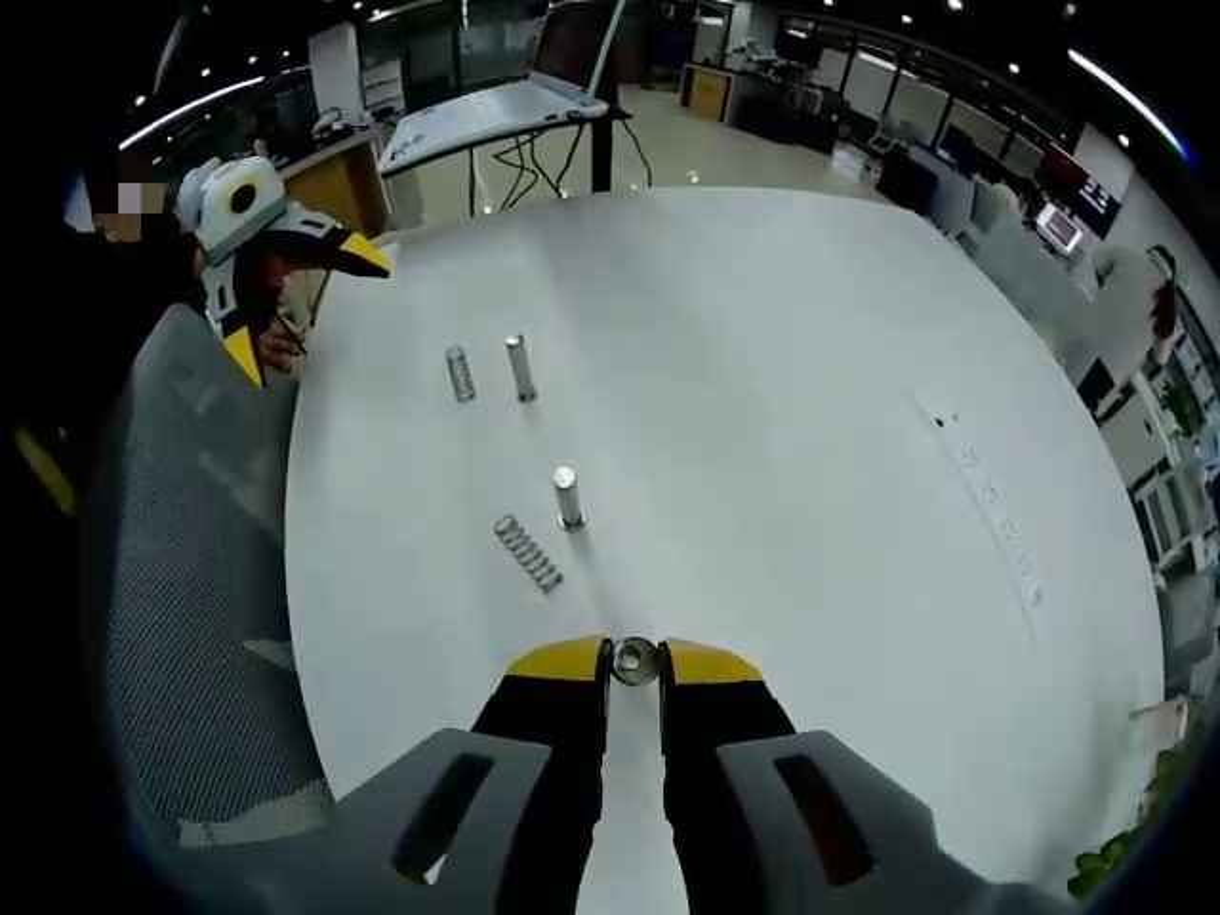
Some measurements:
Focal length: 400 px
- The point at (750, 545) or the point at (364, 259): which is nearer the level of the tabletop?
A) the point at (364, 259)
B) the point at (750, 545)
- B
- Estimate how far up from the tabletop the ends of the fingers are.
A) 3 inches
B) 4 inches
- B
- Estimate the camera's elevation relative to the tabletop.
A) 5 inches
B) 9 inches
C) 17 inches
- B
